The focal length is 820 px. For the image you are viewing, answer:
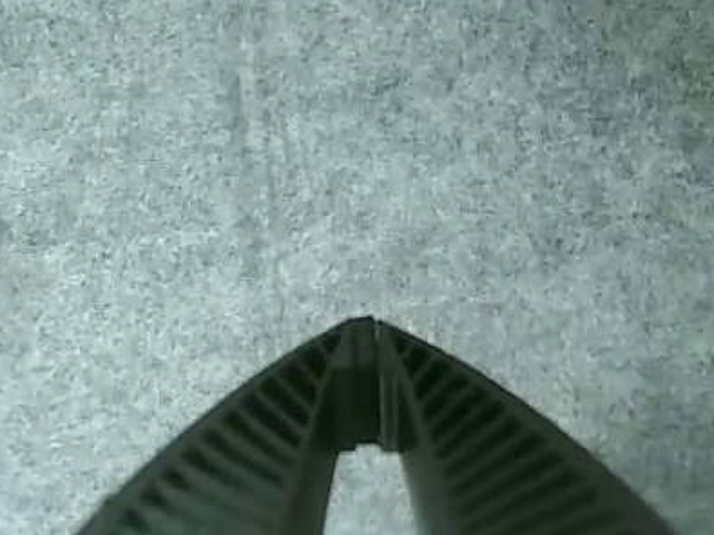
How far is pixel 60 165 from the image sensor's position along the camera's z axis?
0.793 ft

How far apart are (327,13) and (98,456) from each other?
0.15 meters

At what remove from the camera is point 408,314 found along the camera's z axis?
0.24 meters

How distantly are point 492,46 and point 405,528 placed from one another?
145 millimetres

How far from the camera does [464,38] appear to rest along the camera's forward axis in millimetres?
217

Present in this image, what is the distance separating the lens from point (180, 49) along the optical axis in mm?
228

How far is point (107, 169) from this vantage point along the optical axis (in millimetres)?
240

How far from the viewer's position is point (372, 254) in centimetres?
23.6

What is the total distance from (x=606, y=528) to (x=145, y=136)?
0.612ft

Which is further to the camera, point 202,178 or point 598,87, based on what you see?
point 202,178

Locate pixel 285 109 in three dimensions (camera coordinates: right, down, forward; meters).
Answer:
(-0.020, -0.044, 0.229)

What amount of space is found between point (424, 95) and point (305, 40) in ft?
0.12

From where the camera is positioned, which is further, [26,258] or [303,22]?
[26,258]

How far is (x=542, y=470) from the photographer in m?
0.09

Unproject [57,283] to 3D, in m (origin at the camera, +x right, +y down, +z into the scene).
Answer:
(-0.088, 0.004, 0.252)

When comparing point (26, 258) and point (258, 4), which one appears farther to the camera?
point (26, 258)

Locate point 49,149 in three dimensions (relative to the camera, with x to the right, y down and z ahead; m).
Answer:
(-0.088, -0.034, 0.241)

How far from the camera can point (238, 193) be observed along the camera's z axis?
23.7 cm

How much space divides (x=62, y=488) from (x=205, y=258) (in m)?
0.09

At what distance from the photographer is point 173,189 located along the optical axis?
9.41 inches

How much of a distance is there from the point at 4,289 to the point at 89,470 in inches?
2.43
